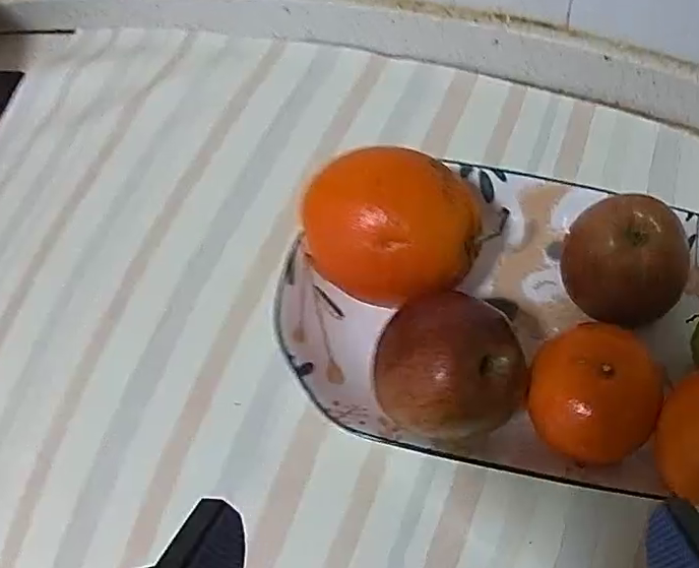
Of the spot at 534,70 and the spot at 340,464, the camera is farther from the spot at 534,70.
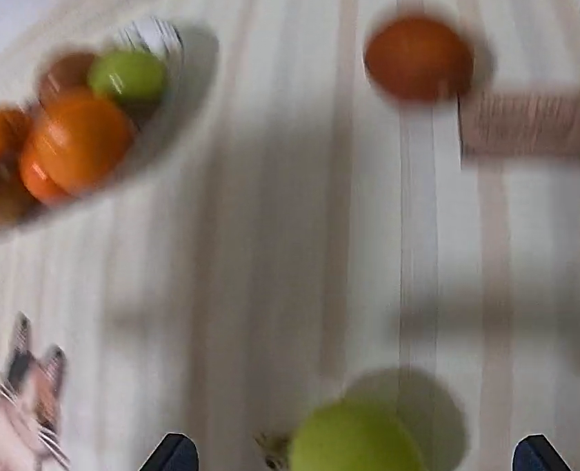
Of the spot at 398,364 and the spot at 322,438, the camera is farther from the spot at 398,364.
